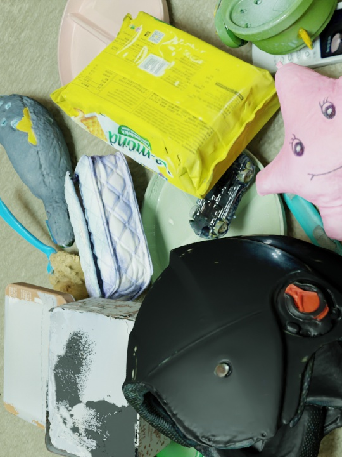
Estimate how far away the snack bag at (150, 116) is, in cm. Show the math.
Endpoints: (98, 53), (246, 146)
True size ≈ 19.5 cm
Size in the image = √((246 − 98)² + (146 − 53)²) = 175 px
Focal length ≈ 580 px
Depth = focal length × true size ÷ size in the image = 580 × 19.5 ÷ 175 = 64.6 cm
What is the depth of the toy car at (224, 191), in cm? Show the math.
Endpoints: (246, 153), (202, 238)
True size ≈ 10.7 cm
Size in the image = √((246 − 202)² + (238 − 153)²) = 96 px
Depth = focal length × true size ÷ size in the image = 580 × 10.7 ÷ 96 = 64.6 cm
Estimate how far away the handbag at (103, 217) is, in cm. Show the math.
Endpoints: (90, 155), (125, 300)
True size ≈ 19.9 cm
Size in the image = √((125 − 90)² + (300 − 155)²) = 149 px
Depth = focal length × true size ÷ size in the image = 580 × 19.9 ÷ 149 = 77.5 cm
